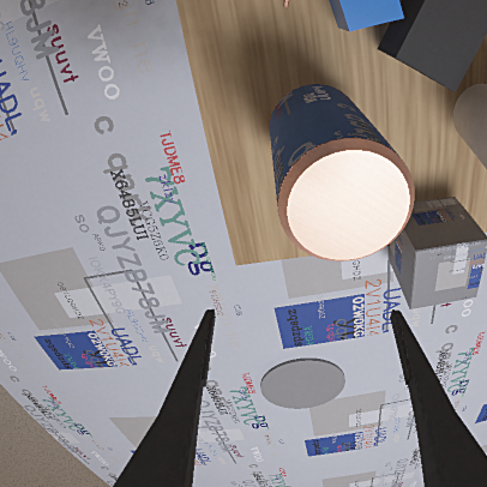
Input: Left/right offset of the can at (x=336, y=176) with respect to the end effector?
Output: 1.6 cm right
Input: Tool tip moves 20 cm along its heading. Still short of the coaster at (x=302, y=383) afterwards?
A) No B) Yes
Output: A)
Input: The box at (x=438, y=253), left of the hand or right of it?
A) right B) left
Output: A)
Input: which way to nudge the arm for the block at (x=446, y=20), left or right
A) right B) left
Output: A)
Input: How far forward is the box at (x=438, y=253), measured from the fingertips along where the gripper points?
A) 46.4 cm B) 11.8 cm C) 23.4 cm D) 92.0 cm
Output: B)
